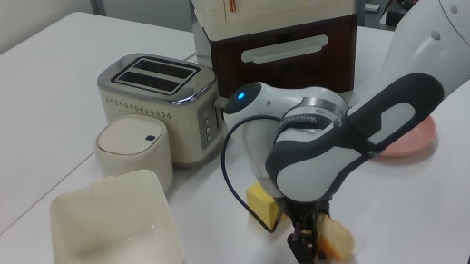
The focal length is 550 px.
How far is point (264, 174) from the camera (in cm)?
84.4
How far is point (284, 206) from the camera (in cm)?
88.7
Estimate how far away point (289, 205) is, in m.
0.88
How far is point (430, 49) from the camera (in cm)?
61.8
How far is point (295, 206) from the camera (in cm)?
87.9
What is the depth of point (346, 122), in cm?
66.3
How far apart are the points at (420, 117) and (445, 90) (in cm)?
4.1
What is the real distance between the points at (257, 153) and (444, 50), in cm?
31.7
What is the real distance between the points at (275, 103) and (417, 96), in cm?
22.2
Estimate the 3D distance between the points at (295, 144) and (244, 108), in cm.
10.5
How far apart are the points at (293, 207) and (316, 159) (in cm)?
21.8
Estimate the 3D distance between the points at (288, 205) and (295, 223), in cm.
4.4
